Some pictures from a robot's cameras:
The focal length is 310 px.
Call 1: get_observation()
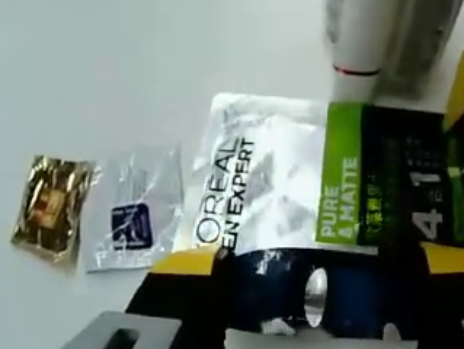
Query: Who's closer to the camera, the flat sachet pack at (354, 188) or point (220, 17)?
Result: the flat sachet pack at (354, 188)
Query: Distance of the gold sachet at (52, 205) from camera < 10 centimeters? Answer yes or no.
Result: no
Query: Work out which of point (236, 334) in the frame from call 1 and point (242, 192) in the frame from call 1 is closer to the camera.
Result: point (236, 334) in the frame from call 1
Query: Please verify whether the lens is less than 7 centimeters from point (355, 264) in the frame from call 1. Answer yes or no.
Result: no
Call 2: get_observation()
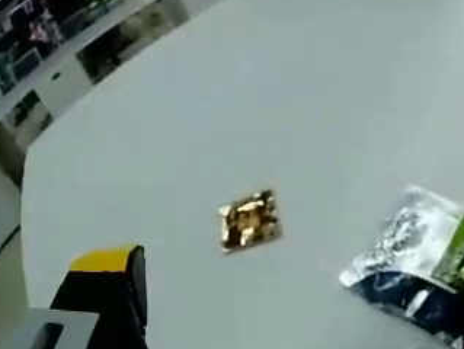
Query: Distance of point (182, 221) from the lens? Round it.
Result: ~37 centimeters
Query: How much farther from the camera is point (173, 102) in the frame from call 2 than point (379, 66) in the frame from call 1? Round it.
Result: 47 centimeters
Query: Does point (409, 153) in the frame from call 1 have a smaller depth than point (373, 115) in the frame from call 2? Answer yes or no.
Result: yes
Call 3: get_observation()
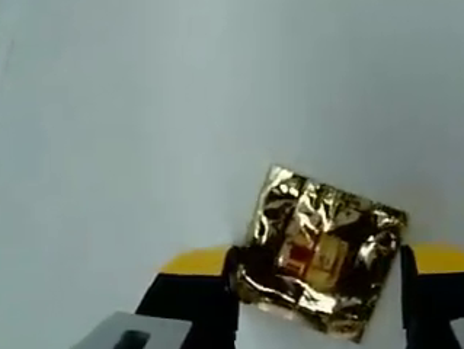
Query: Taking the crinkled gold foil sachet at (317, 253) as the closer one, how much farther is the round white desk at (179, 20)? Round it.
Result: ~3 centimeters
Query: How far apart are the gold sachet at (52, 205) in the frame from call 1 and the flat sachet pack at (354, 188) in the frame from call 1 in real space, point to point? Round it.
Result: ~17 centimeters
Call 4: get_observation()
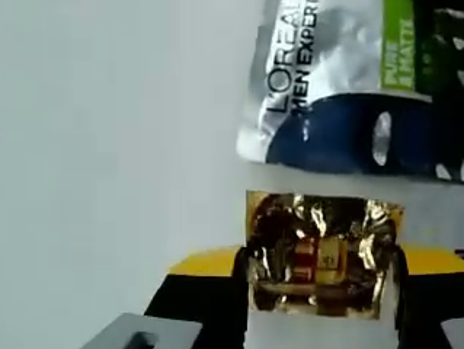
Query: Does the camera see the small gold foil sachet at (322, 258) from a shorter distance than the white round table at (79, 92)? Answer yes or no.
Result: yes
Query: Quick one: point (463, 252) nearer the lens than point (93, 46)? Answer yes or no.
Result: yes
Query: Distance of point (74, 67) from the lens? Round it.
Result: ~17 centimeters
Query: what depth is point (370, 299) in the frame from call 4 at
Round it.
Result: ~11 centimeters
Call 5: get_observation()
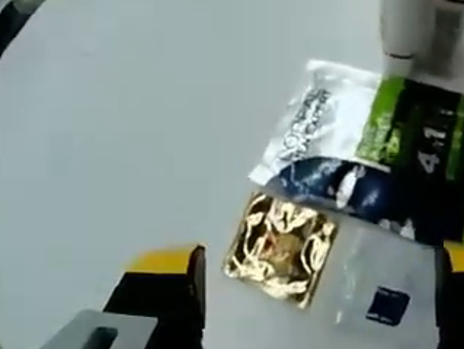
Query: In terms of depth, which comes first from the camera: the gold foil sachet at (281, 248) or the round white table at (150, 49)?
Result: the gold foil sachet
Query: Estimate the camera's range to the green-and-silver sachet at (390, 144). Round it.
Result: ~19 centimeters
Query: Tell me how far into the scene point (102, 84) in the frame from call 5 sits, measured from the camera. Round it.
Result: ~36 centimeters
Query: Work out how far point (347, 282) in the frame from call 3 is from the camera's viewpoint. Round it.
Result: ~12 centimeters
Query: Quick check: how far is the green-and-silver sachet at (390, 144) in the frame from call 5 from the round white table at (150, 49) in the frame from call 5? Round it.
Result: ~30 centimeters
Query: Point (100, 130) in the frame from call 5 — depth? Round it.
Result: ~33 centimeters
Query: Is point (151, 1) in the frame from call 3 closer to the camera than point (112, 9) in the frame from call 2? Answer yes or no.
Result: yes
